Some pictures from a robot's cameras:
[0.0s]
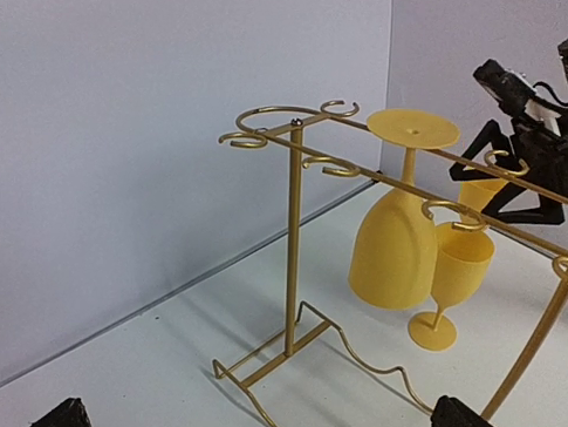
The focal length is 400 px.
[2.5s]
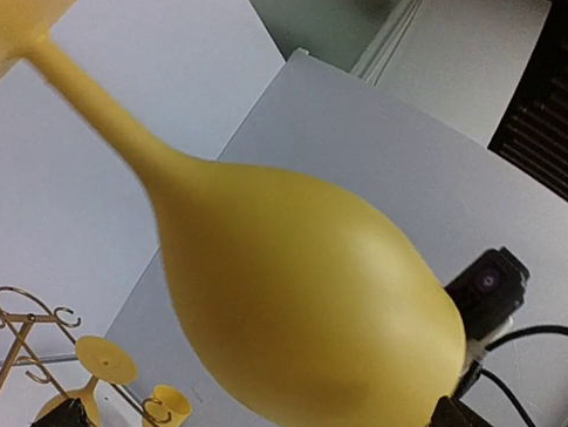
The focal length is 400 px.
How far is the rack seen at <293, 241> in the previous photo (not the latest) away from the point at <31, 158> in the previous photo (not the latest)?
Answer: about 323 mm
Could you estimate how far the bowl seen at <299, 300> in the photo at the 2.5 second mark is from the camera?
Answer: about 108 mm
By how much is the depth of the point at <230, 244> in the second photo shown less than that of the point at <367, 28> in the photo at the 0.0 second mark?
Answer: 636 mm
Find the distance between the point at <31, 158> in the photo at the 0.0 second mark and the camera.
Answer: about 405 mm
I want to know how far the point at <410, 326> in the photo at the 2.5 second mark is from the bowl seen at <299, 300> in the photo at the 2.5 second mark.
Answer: about 39 mm
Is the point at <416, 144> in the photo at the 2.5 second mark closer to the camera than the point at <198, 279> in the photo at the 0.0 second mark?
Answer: no
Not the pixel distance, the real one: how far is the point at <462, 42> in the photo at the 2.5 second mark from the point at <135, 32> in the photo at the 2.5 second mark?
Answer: about 1381 mm
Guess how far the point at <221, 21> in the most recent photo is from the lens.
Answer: about 728 mm
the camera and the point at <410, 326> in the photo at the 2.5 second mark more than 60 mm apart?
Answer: yes
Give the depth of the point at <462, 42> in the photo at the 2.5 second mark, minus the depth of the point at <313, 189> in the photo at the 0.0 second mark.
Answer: 647 mm
